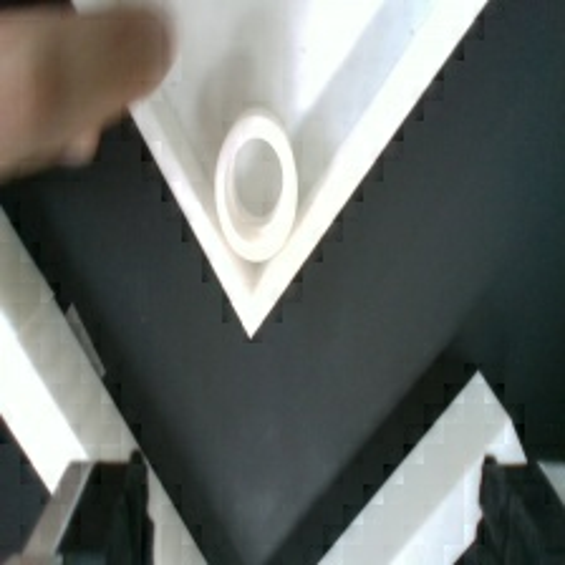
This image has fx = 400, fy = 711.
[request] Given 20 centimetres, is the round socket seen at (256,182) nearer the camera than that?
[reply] yep
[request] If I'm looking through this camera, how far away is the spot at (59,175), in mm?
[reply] about 171 millimetres
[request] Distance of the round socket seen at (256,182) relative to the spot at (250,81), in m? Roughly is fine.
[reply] about 0.02 metres
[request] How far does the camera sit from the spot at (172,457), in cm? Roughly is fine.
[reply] about 19 centimetres
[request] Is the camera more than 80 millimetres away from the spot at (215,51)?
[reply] yep
